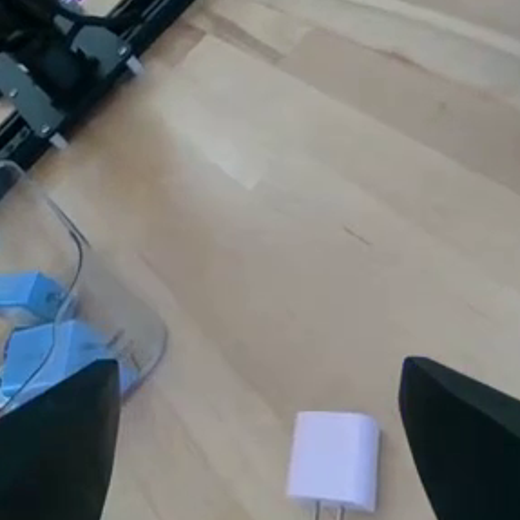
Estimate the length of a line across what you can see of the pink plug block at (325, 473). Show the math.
True span: about 4.4 cm
Endpoints: (289, 472), (378, 476)
Apparent span = sqrt((378 - 289)^2 + (476 - 472)^2) = 89 px
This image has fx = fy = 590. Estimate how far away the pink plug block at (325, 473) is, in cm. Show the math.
Distance = focal length * true span / apparent span = 590 * 4.4 / 89 = 29.2 cm
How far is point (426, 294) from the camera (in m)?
0.334
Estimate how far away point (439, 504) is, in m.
0.093
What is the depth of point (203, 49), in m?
0.549
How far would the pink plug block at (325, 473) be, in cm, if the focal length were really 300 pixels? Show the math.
Distance = focal length * true span / apparent span = 300 * 4.4 / 89 = 14.8 cm
